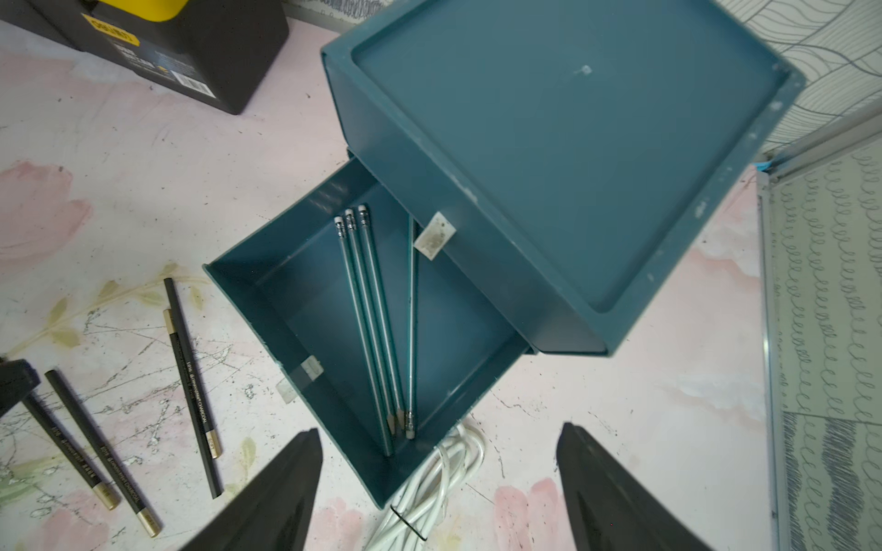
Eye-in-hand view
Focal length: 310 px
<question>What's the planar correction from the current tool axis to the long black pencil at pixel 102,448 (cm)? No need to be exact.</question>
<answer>Left 31 centimetres and down 18 centimetres.</answer>
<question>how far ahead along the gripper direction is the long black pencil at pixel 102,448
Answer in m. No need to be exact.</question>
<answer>0.12 metres.</answer>
